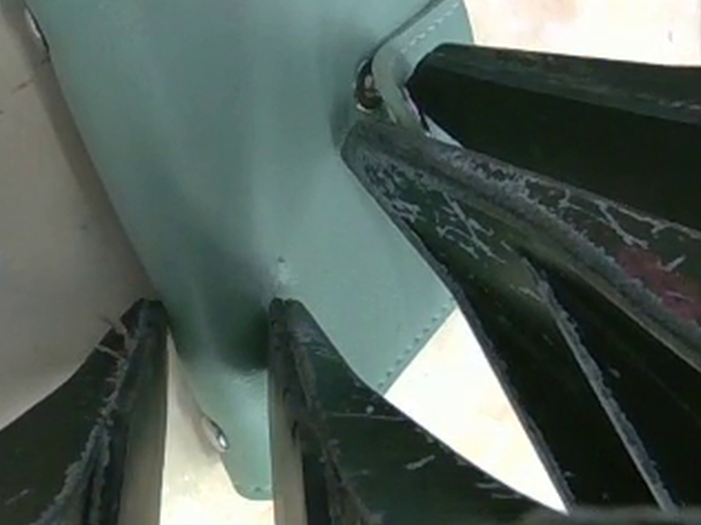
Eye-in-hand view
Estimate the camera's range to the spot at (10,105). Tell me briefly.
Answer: Close to 0.124 m.
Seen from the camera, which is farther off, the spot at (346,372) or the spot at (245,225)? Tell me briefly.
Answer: The spot at (245,225) is more distant.
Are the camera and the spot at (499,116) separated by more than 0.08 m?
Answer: Yes.
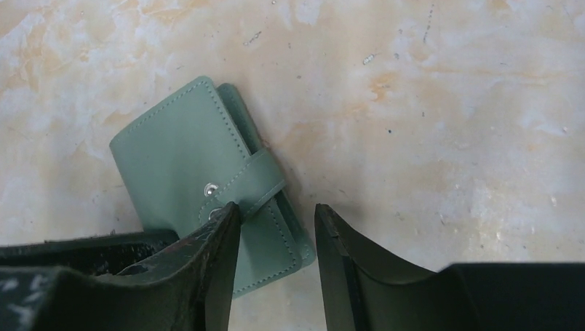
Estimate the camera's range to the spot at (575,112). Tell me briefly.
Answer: Close to 0.132 m.
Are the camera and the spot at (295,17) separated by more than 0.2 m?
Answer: No.
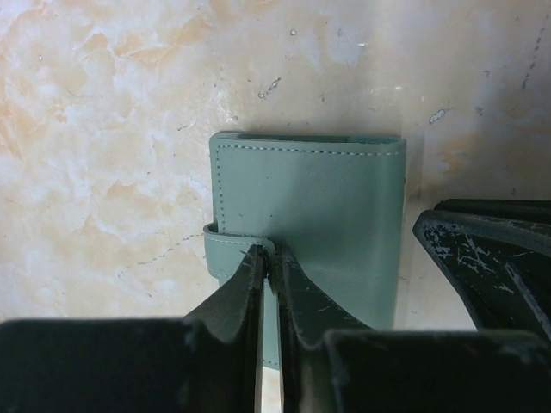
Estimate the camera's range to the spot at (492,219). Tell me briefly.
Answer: Close to 0.104 m.
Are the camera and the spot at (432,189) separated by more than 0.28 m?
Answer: No.
